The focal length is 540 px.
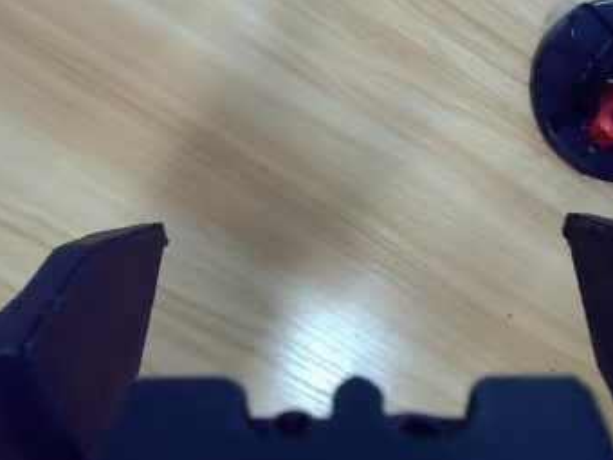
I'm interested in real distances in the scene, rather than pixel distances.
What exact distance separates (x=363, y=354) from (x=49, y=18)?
0.243 m

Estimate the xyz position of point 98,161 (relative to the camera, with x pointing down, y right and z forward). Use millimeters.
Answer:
(-35, -108, 292)

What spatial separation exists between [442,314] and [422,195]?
2.73 inches

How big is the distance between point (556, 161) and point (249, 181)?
0.595 ft

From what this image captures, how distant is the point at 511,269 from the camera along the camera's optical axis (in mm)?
304

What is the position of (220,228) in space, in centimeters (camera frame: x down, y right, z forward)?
(-0.1, -4.6, 29.4)

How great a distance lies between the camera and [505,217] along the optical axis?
0.306 metres

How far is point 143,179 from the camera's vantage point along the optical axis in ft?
0.962

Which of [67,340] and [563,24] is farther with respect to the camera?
[563,24]

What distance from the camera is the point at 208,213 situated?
0.294 metres

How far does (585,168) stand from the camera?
0.995ft

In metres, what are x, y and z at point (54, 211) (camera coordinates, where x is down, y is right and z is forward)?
(-0.009, -0.128, 0.288)

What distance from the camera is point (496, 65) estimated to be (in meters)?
0.312

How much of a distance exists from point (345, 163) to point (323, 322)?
0.090 m

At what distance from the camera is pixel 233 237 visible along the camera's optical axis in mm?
294

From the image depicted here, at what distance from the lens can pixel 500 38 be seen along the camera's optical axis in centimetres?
31.4

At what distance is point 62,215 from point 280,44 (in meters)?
0.147

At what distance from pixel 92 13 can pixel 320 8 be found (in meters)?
0.120

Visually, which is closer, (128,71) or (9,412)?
(9,412)

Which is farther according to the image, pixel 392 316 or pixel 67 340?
pixel 392 316

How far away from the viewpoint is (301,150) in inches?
11.83
